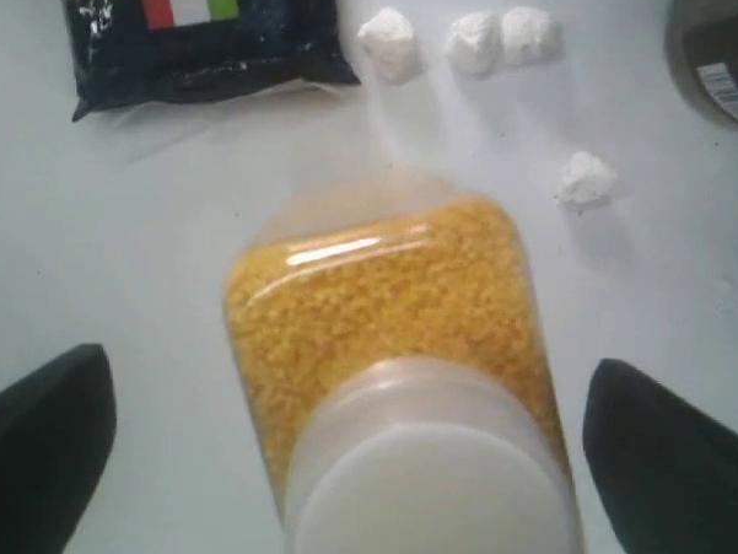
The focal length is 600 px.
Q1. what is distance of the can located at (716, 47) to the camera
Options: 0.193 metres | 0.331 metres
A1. 0.193 metres

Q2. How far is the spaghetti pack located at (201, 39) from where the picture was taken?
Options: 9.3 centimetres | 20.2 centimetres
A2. 20.2 centimetres

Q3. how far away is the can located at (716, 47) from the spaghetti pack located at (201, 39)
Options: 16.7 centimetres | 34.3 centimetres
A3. 16.7 centimetres

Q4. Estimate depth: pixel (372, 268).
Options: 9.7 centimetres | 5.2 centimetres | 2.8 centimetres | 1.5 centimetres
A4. 9.7 centimetres

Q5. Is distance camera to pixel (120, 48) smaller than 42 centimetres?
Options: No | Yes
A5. Yes

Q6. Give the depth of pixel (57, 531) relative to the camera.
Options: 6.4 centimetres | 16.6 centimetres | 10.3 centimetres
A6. 10.3 centimetres

